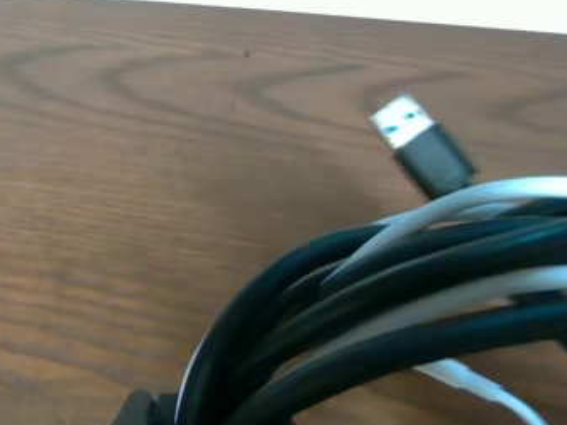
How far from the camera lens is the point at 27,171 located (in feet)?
1.186

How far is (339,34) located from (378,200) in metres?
0.172

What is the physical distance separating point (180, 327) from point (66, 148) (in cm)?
16.0

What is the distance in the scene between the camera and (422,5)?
493mm

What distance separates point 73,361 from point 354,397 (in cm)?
15.9

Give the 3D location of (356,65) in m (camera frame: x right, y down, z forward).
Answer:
(0.057, -0.120, 0.465)

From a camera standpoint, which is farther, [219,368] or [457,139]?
[457,139]

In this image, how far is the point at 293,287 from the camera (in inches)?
3.37

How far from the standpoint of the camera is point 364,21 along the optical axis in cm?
49.8

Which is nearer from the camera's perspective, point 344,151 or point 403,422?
point 403,422

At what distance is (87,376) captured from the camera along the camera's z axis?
29.2 centimetres

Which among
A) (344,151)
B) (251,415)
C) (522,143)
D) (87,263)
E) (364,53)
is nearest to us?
(251,415)

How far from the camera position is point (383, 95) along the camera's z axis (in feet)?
1.472

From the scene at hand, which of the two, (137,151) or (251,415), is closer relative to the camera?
(251,415)

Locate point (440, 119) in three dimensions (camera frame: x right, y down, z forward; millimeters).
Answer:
(118, -71, 442)

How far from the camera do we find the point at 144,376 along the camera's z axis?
0.976ft

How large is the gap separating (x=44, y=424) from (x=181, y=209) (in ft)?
0.513

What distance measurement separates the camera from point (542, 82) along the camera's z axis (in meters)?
0.481

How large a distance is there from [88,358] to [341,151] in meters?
0.226

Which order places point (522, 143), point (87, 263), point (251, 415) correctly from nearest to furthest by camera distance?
point (251, 415) → point (87, 263) → point (522, 143)

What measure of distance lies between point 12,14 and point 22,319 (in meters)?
0.286

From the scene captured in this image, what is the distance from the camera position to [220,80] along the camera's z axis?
43.6cm

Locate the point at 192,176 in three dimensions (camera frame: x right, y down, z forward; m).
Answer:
(-0.064, -0.024, 0.378)
